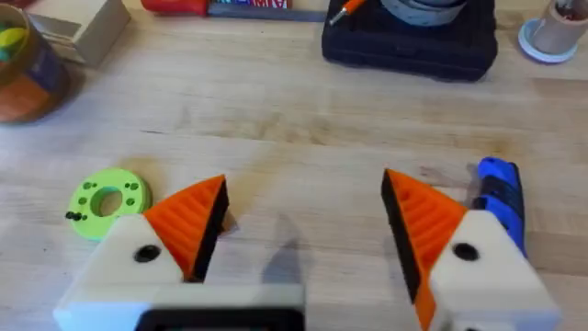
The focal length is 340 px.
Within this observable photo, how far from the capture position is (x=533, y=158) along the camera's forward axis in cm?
43.5

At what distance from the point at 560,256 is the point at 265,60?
0.46 m

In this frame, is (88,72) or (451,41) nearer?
(451,41)

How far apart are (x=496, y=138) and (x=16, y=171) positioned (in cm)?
63.3

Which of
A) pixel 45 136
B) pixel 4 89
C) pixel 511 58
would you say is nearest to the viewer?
pixel 4 89

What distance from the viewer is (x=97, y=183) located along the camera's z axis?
0.41 m

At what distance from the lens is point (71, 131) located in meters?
0.46

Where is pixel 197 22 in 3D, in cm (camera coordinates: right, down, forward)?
(-16.4, -22.4, 54.6)

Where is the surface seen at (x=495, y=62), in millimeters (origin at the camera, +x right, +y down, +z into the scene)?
(295, -146, 502)

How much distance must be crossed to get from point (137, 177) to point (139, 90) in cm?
15.1

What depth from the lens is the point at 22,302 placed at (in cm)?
37.0

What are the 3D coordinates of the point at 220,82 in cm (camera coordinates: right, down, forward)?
(-11.3, -11.5, 49.4)

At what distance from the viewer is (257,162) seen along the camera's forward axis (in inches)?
17.25

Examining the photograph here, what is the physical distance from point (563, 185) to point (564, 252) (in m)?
0.09

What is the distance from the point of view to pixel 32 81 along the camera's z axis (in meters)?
0.42

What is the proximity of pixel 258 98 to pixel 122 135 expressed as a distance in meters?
0.19

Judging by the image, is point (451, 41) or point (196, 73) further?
point (196, 73)

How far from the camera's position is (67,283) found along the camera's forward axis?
0.38 meters

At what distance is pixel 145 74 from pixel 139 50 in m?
0.05

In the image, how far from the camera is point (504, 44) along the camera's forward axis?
1.696 ft

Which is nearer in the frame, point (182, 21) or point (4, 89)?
point (4, 89)

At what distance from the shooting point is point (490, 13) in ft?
1.51

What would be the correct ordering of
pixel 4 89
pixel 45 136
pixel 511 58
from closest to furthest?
pixel 4 89 → pixel 45 136 → pixel 511 58
